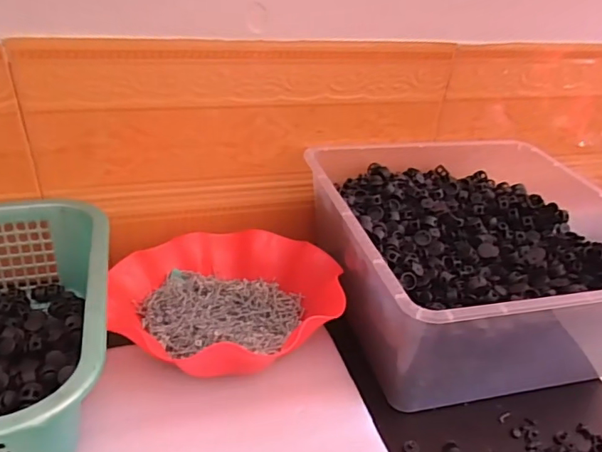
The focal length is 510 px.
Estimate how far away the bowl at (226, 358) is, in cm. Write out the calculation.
Opposite edges: (107, 309), (345, 296)
Real size ~ 23.5 cm
Size in the image = sqrt((345 - 107)**2 + (309 - 296)**2) = 238 px
Depth = focal length * real size / size in the image = 510 * 23.5 / 238 = 50.4 cm
